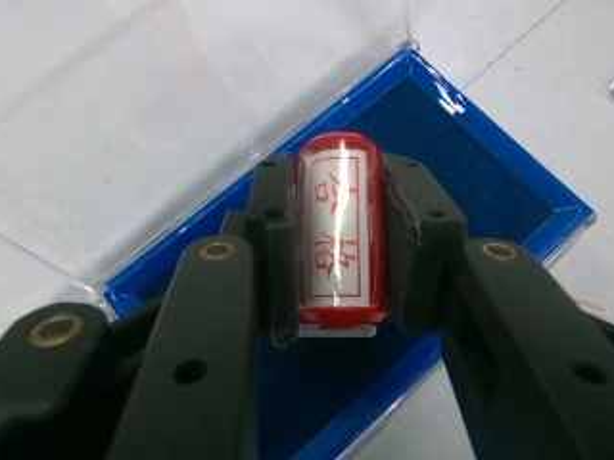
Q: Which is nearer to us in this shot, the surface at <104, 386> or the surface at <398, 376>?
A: The surface at <104, 386> sits closer.
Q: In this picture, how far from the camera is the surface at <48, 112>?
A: 163 mm from the camera.
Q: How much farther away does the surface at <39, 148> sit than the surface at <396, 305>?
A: The surface at <39, 148> sits 65 mm further back.
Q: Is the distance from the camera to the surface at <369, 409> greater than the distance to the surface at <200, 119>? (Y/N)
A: N
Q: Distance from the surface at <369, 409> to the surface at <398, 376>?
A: ~12 mm
